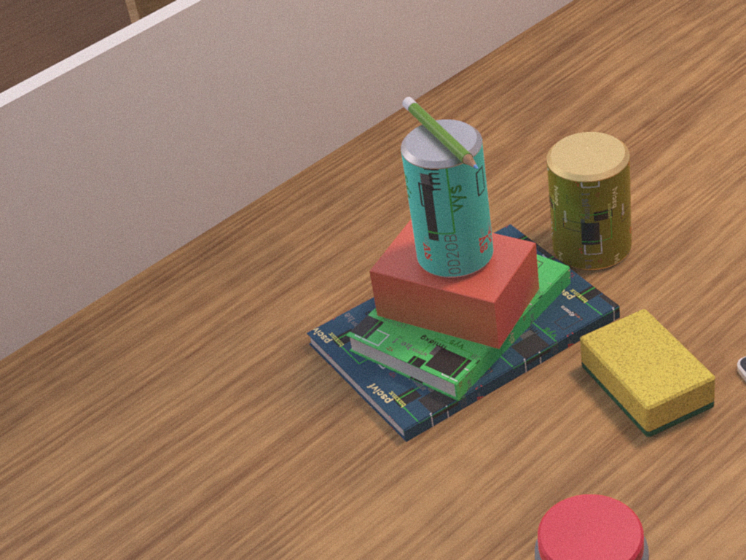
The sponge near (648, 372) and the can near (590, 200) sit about 0.6 feet from each other.
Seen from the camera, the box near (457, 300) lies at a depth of 3.9 feet.
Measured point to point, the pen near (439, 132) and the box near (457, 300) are 0.5 feet apart.
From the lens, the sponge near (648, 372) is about 3.7 feet away.
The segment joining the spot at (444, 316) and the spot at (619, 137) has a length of 1.2 feet.
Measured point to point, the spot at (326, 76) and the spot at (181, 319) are 1.0 feet apart.
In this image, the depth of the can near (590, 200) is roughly 4.1 feet.
